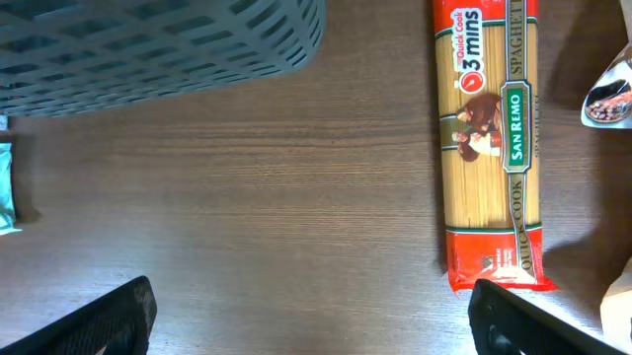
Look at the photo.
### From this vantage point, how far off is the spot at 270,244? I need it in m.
Estimated at 0.360 m.

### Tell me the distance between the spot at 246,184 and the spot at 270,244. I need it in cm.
It comes to 7.2 cm.

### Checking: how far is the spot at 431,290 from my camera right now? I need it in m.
Approximately 0.329 m.

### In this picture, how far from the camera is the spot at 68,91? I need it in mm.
Depth: 242 mm.

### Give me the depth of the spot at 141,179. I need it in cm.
I'd estimate 38.8 cm.

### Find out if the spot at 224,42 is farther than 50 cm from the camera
no

